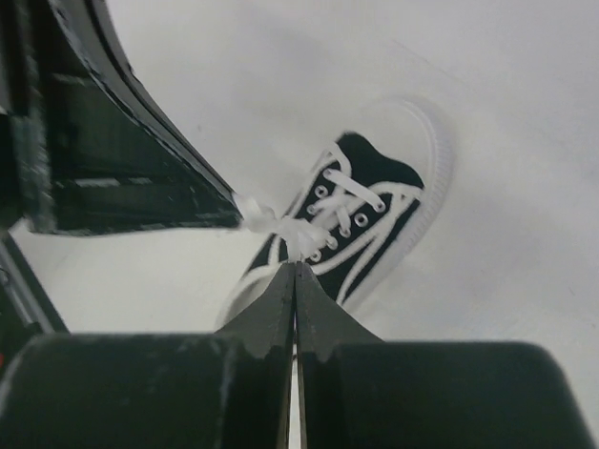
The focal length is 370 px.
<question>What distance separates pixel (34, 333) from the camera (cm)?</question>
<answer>43.1</answer>
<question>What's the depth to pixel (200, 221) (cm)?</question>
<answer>17.6</answer>
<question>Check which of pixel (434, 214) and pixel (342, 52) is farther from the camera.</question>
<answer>pixel (342, 52)</answer>
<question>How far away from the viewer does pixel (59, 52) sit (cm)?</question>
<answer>13.0</answer>
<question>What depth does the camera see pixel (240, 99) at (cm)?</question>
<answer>37.2</answer>
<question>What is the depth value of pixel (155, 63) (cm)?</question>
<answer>42.4</answer>
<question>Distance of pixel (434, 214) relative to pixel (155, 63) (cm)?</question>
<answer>35.0</answer>
